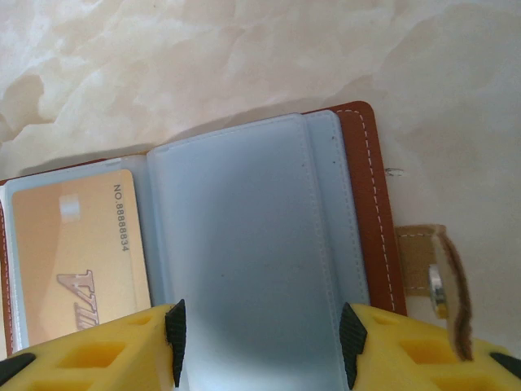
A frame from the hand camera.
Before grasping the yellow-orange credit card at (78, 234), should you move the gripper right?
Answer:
No
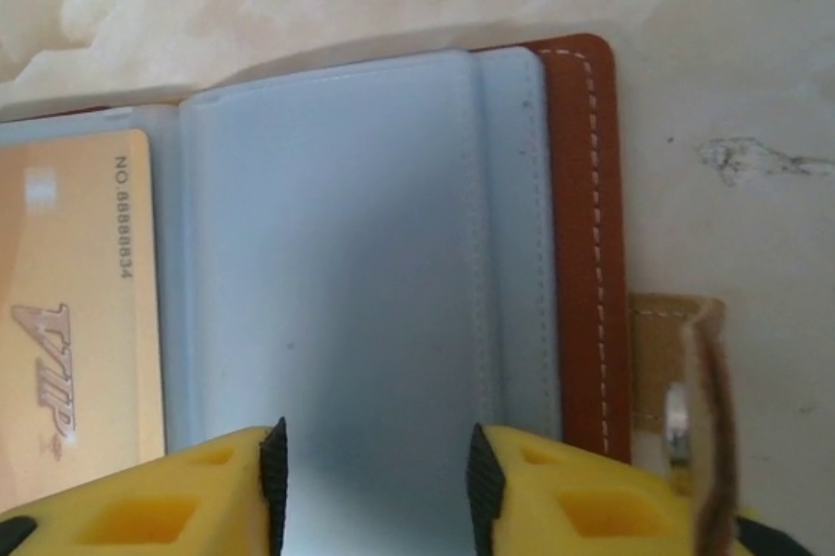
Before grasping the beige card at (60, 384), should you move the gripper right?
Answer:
No
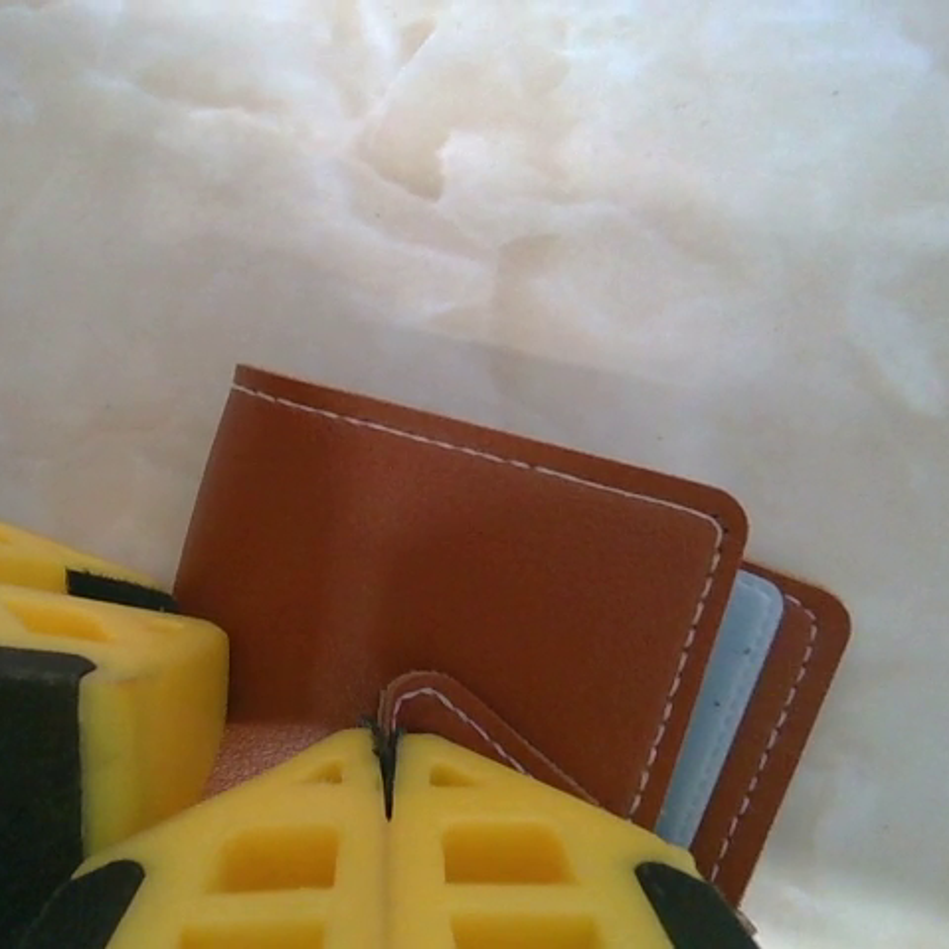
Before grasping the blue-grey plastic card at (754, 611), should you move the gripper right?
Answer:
Yes
